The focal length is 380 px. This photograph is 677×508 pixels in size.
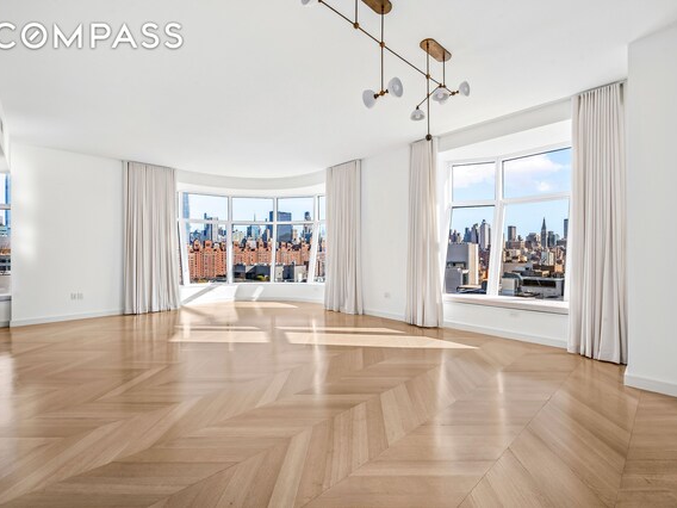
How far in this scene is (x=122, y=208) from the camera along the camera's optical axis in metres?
6.74

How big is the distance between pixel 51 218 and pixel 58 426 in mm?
4759

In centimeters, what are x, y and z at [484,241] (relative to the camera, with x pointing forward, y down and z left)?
(547, -18, -212)

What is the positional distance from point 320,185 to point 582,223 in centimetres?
520

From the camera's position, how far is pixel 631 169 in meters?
2.98

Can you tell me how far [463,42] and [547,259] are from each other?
10.1ft

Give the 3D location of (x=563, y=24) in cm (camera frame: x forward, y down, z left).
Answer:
(272, -167, -163)

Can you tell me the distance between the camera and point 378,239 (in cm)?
639

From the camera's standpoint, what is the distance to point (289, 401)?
2721 mm

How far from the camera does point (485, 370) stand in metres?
3.40

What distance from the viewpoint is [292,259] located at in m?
8.74

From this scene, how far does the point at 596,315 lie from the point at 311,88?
11.9 ft

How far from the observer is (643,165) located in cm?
291

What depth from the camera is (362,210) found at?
6716 millimetres

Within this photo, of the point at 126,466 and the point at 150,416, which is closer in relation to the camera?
the point at 126,466

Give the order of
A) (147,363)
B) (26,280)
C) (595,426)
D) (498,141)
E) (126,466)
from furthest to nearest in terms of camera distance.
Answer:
(26,280)
(498,141)
(147,363)
(595,426)
(126,466)

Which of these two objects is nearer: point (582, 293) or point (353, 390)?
point (353, 390)

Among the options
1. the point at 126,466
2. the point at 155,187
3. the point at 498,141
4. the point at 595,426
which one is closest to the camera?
the point at 126,466

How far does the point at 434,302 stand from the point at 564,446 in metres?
3.34

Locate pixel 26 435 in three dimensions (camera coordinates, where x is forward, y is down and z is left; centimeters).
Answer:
(225, 104, 179)

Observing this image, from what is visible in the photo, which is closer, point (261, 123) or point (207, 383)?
point (207, 383)

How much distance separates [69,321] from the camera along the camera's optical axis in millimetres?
6034

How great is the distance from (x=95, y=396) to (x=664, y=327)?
4.26 m
